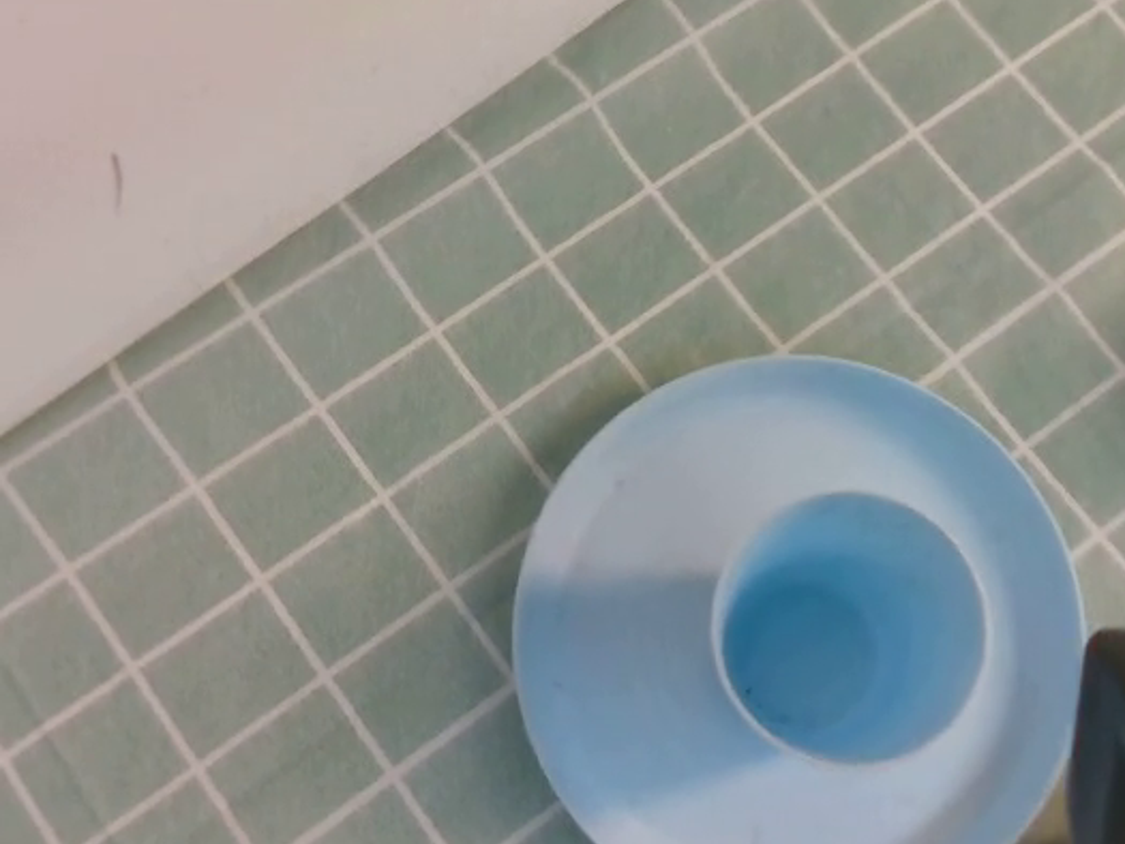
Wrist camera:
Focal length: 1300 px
> The cup @ (847,630) is where the plate @ (611,618) has to end up. Which way does it move, left or right?
Right
> Is the cup @ (847,630) narrow enough to be grasped by fingers that can open only to 20 cm? Return a boolean.
True
